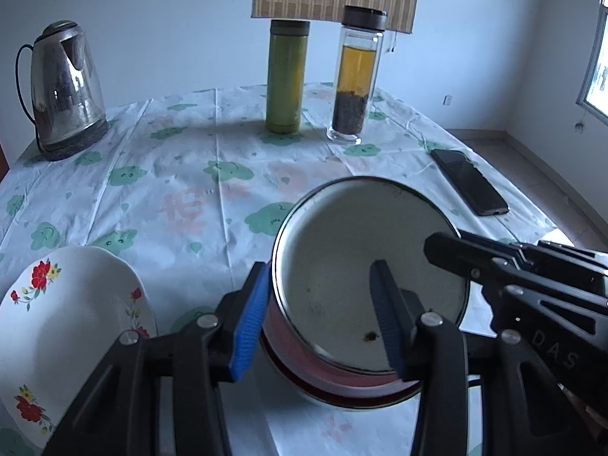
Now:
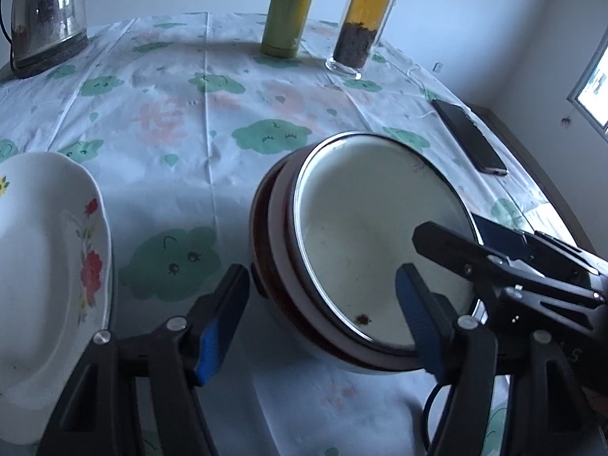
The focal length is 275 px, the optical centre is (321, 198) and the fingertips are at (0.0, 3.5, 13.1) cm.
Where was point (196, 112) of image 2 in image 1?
[213, 201]
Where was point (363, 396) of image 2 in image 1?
[358, 431]
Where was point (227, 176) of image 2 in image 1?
[243, 259]
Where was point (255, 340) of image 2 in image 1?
[269, 389]
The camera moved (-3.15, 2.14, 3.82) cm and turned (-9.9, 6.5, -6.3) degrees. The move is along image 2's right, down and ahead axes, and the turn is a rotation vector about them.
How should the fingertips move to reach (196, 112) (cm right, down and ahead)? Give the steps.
Same point in image 1: (213, 201)
Lens distortion: too large to triangulate
Depth by eye ≈ 23.6 cm
Right of the camera ≈ -11.9 cm
Down from the camera ≈ -8.3 cm
From the fingertips = (right, down, depth) − fingertips = (-11.9, -8.3, 23.6) − (0.0, 3.5, 13.1) = (-11.9, -11.8, 10.5) cm
Between the fingers? no
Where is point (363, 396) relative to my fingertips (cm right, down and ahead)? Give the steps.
Same point in image 1: (358, 431)
Lens distortion: too large to triangulate
Depth by eye ≈ 12.4 cm
Right of the camera ≈ 2.4 cm
Down from the camera ≈ 11.1 cm
From the fingertips = (right, down, depth) − fingertips = (2.4, 11.1, 12.4) − (0.0, 3.5, 13.1) = (2.4, 7.6, -0.7) cm
Between the fingers? no
